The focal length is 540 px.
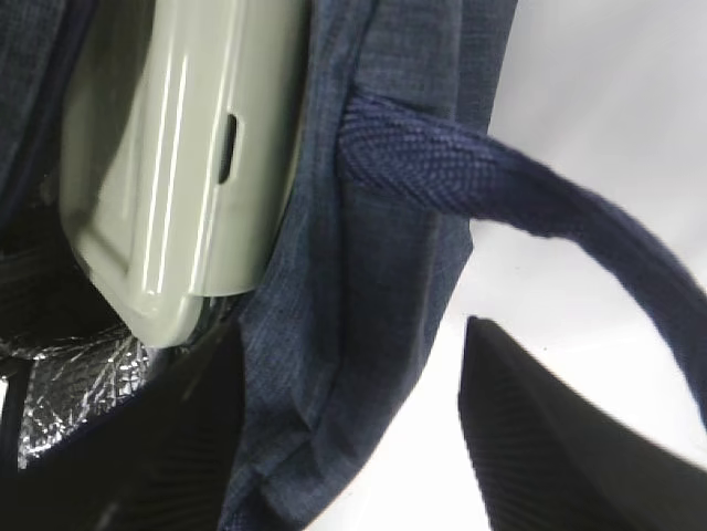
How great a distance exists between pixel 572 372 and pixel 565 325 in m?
0.022

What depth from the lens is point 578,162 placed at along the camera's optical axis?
9.50 inches

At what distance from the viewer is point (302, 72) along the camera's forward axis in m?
0.152

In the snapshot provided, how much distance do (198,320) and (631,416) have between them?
200mm

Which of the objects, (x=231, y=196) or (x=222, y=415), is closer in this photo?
(x=222, y=415)

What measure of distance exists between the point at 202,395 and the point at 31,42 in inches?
3.84

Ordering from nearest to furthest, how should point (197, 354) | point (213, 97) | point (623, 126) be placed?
point (197, 354)
point (213, 97)
point (623, 126)

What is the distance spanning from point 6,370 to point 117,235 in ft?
0.237

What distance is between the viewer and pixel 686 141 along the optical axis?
230 mm

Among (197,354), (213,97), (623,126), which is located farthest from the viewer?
(623,126)

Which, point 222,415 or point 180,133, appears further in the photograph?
point 180,133

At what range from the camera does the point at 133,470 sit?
6.8 cm

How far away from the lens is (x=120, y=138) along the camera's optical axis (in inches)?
6.76

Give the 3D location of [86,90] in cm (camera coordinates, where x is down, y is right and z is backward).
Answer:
(-5.1, -8.9, -18.1)

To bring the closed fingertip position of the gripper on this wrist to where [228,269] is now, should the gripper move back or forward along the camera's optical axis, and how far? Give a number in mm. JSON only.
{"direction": "forward", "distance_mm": 34}

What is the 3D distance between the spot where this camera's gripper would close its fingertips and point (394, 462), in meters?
0.181

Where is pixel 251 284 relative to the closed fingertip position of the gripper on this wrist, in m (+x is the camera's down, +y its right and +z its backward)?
(-0.014, -0.030, -0.040)

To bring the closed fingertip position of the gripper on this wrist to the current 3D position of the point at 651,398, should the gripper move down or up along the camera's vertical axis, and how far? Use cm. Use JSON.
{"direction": "down", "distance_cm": 4.3}

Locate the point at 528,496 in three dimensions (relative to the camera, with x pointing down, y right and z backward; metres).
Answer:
(0.038, 0.026, -0.083)

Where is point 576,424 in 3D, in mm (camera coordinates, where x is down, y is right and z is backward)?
(26, 32, -79)

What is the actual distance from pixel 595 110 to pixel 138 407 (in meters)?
0.222

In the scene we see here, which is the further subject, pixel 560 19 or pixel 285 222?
pixel 560 19

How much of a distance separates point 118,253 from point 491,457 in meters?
0.131

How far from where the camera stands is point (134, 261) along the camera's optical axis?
0.520ft

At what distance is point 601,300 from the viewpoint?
0.801ft

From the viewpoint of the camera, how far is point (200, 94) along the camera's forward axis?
5.55 inches

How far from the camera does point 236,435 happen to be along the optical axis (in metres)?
0.113
